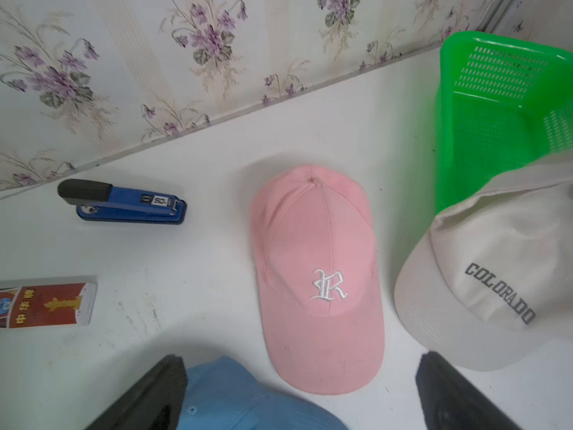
To approach the blue stapler, should a gripper at the image's centre head left or right in the picture?
a: left
b: right
a: left
Would the blue stapler appear on the left or right if this photo were shown unmirrored?
a: right
b: left
b: left
To slide the red box at 12,306 to the horizontal centre of the photo, which way should it move, right or left?
a: left
b: right
b: right
